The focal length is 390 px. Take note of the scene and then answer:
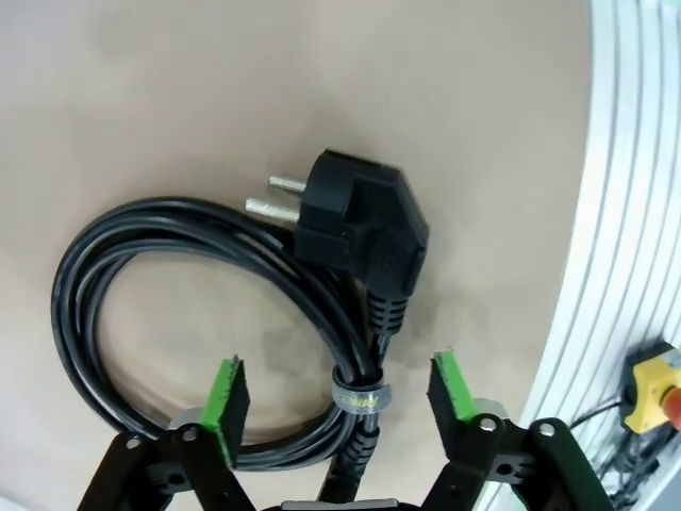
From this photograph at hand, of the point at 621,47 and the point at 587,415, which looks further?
the point at 587,415

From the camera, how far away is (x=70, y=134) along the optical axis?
0.406 ft

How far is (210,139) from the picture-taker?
12.7cm

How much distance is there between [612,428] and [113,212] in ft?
1.881

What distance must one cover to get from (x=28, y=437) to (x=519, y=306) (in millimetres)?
341

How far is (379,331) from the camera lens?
13.2 cm

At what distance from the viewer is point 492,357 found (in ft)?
0.530

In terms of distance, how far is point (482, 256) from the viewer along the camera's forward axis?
0.143 m

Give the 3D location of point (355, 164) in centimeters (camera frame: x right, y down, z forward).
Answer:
(0.4, -2.7, 10.5)

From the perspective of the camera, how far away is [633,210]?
0.919 ft

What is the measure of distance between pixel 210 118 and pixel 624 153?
12.80 inches

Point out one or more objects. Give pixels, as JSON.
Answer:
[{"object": "glossy round black cable", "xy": [75, 318]}]

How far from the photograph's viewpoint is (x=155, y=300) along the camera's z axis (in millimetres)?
152

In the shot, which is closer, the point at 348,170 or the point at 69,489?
the point at 348,170

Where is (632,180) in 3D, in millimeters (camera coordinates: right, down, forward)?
(262, -73, 270)

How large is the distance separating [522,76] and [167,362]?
0.191m

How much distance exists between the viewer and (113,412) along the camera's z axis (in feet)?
0.555

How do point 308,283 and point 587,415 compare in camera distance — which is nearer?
point 308,283
